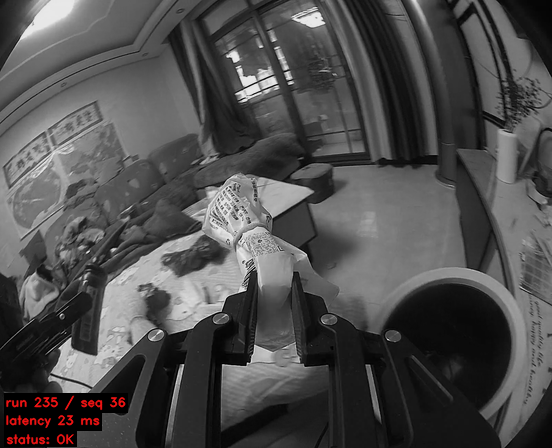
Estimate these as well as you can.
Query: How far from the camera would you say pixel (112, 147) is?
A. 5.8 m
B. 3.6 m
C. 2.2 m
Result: C. 2.2 m
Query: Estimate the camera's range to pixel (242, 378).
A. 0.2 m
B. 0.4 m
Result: A. 0.2 m
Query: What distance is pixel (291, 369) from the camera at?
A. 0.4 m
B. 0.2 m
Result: B. 0.2 m
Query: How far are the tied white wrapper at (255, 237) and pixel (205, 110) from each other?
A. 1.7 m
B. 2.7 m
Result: B. 2.7 m
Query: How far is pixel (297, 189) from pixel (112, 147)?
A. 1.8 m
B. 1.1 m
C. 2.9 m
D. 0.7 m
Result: C. 2.9 m
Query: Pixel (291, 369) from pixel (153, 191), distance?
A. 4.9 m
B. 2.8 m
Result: B. 2.8 m
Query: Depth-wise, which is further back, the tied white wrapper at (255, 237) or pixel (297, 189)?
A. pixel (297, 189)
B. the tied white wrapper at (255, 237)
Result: A. pixel (297, 189)
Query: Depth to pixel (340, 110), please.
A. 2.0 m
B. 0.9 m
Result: A. 2.0 m
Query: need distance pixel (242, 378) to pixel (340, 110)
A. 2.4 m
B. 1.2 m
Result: A. 2.4 m
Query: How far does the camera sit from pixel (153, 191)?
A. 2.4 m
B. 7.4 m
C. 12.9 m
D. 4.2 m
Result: A. 2.4 m
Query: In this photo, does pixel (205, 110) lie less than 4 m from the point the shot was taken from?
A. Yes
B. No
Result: A. Yes
